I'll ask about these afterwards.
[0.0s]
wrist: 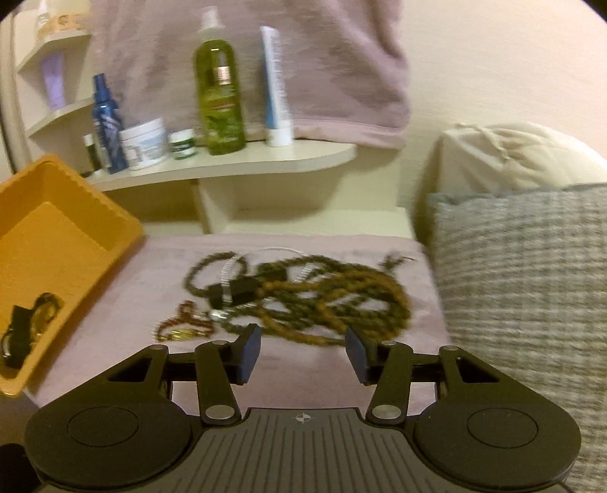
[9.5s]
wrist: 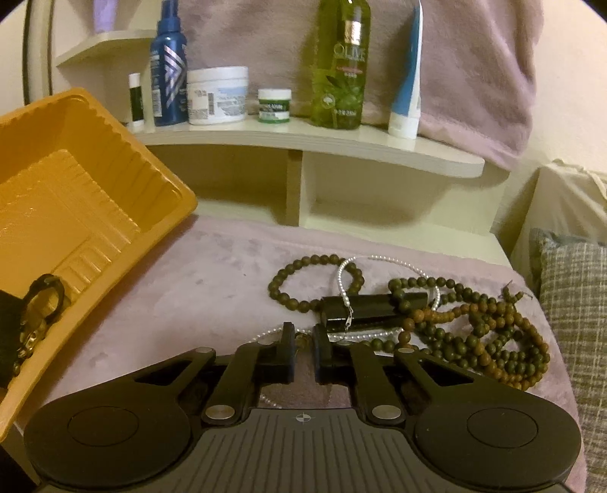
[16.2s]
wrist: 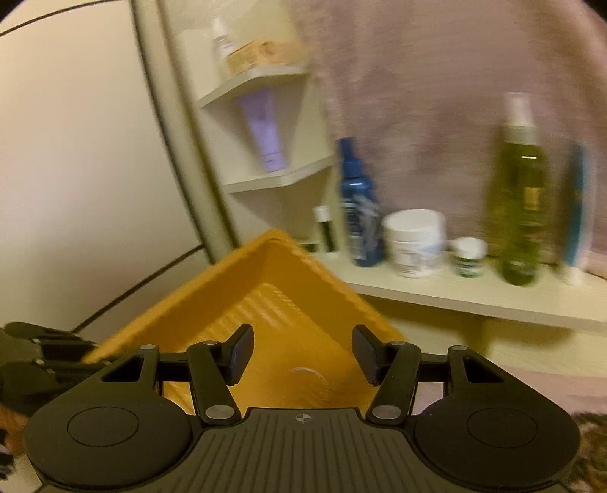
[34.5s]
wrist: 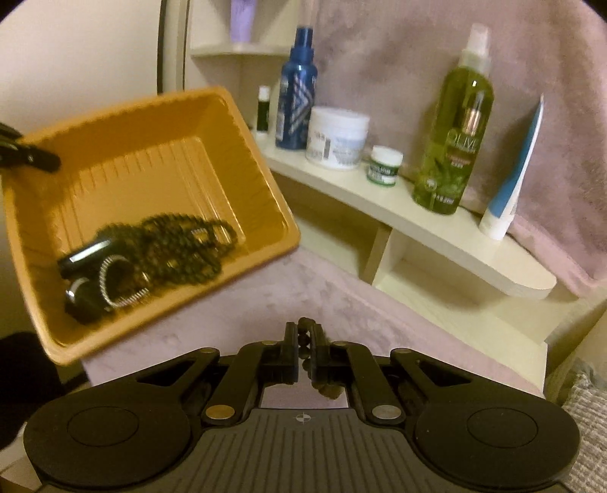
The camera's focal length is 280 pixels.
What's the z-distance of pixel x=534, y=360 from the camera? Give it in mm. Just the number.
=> 227
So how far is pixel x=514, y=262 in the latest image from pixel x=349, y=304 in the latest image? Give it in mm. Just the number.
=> 158
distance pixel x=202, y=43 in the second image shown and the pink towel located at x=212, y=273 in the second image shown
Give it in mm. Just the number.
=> 252
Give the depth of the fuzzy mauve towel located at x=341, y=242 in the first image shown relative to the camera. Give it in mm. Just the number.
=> 299
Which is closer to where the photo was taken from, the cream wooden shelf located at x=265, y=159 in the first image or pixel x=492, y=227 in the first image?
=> pixel x=492, y=227 in the first image
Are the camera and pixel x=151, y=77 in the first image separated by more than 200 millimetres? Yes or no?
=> yes
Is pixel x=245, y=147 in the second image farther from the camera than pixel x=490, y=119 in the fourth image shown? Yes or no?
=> yes
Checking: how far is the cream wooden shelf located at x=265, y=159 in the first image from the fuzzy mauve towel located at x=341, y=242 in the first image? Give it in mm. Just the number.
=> 117
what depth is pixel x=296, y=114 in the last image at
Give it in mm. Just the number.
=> 292
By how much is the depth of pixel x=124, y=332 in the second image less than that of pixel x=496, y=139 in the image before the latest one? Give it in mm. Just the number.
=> 47
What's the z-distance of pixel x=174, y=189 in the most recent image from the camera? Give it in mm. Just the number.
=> 293
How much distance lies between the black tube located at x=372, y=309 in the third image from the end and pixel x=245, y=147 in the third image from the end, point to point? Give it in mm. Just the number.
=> 238
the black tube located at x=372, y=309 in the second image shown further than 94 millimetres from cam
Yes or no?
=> yes
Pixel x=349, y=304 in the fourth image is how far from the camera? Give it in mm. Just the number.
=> 260
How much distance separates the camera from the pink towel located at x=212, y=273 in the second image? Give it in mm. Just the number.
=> 211
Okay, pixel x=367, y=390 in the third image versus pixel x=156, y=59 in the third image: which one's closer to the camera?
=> pixel x=367, y=390 in the third image
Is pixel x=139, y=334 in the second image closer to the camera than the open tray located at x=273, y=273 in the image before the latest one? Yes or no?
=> yes
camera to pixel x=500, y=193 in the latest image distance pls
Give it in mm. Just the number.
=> 201
